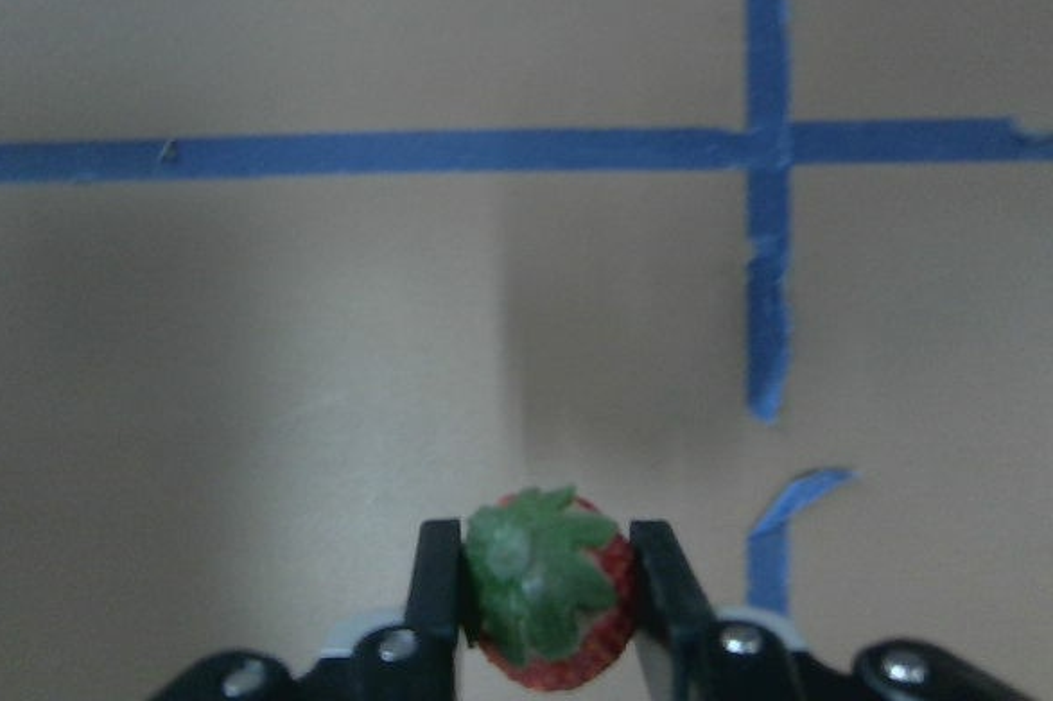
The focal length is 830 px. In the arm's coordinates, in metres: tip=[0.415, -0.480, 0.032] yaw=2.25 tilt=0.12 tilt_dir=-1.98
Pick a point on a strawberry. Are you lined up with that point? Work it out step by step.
Strawberry: pixel (548, 558)
Where the gripper would land: (544, 573)
Error right in the image ≈ 0.000 m
Error up in the image ≈ 0.013 m
Image right, in the arm's axes = (cos(yaw), sin(yaw)) = (cos(2.25), sin(2.25)) = (-0.628, 0.778)
Image up, in the arm's axes = (-sin(yaw), cos(yaw)) = (-0.778, -0.628)
Move = error right × image right + error up × image up = 0.000 × (-0.628, 0.778) + 0.013 × (-0.778, -0.628) = (-0.010, -0.008) m
Goal = tip + move = (0.415, -0.480) + (-0.010, -0.008) = (0.405, -0.488) m
Length of the move = √((-0.010)² + (-0.008)²) = 0.013 m
Lined up (within 0.02 m)? 0.013 < 0.02, so yes
